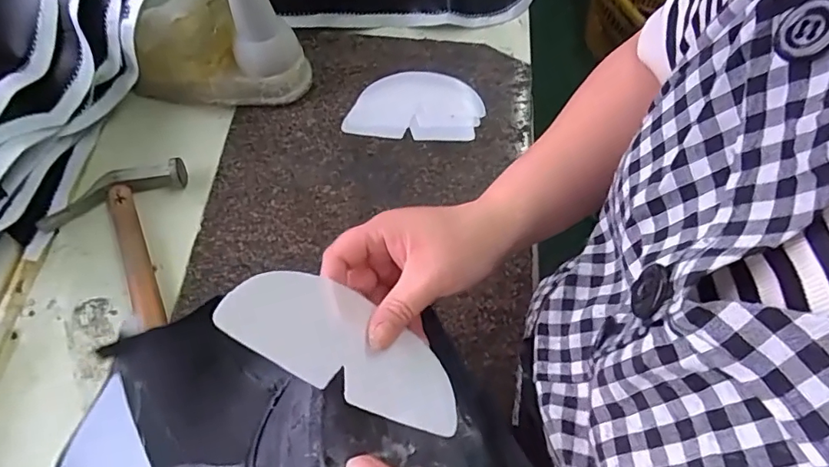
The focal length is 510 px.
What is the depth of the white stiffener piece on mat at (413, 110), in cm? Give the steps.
Endpoints: (352, 106), (485, 116)
Real size ≈ 15.6 cm
Size in the image = √((485 - 352)² + (116 - 106)²) = 133 px
Distance = focal length · real size / size in the image = 510 · 15.6 / 133 = 59.8 cm
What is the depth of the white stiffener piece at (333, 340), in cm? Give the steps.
Endpoints: (226, 293), (457, 421)
Real size ≈ 15.2 cm
Size in the image = √((457 - 226)² + (421 - 293)²) = 264 px
Distance = focal length · real size / size in the image = 510 · 15.2 / 264 = 29.4 cm
